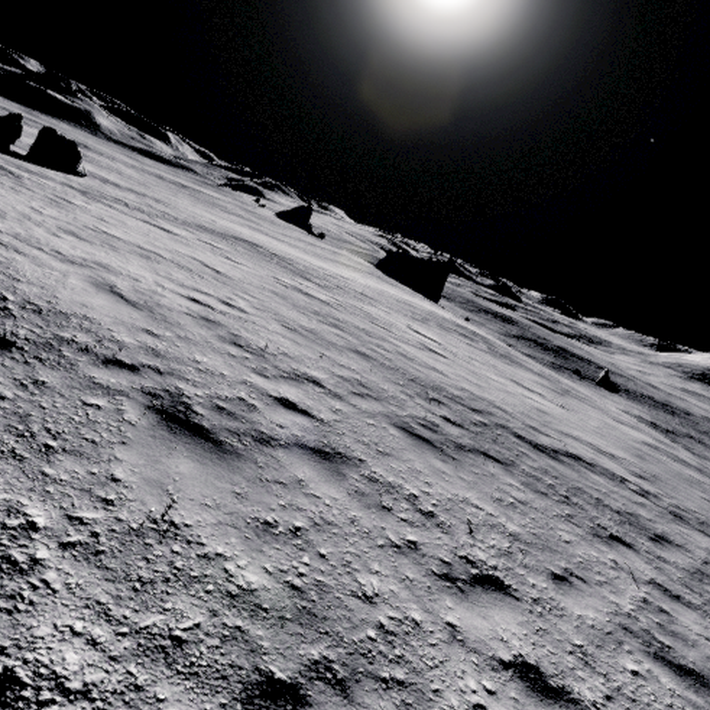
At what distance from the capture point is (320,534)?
431cm

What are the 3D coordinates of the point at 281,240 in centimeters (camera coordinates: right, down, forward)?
(-777, -1196, 4741)

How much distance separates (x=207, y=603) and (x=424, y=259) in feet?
257

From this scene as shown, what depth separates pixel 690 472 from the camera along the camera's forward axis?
1842 centimetres

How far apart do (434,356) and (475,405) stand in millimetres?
4463

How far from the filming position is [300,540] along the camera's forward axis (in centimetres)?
412

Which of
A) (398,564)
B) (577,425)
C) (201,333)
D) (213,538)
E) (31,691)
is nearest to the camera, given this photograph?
(31,691)

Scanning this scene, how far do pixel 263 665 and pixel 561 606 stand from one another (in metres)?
3.60

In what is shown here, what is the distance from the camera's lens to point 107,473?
148 inches

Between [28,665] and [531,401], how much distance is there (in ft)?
53.0

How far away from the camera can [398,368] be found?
38.6ft

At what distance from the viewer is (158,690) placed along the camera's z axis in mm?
2489

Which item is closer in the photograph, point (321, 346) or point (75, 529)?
point (75, 529)

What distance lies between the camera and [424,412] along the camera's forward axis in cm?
928

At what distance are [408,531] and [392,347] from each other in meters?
9.13

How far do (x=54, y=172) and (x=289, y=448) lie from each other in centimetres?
2535

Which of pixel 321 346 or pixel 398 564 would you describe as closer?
pixel 398 564

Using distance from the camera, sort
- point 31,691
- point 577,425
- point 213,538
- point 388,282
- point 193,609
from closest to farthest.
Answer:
point 31,691 → point 193,609 → point 213,538 → point 577,425 → point 388,282

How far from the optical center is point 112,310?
6.98 metres

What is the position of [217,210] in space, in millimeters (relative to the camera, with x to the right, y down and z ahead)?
(-17072, -17938, 55643)

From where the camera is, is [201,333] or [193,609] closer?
[193,609]

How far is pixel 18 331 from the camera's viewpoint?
5158 millimetres

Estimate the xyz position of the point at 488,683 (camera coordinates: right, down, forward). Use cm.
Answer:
(98, 245, 363)
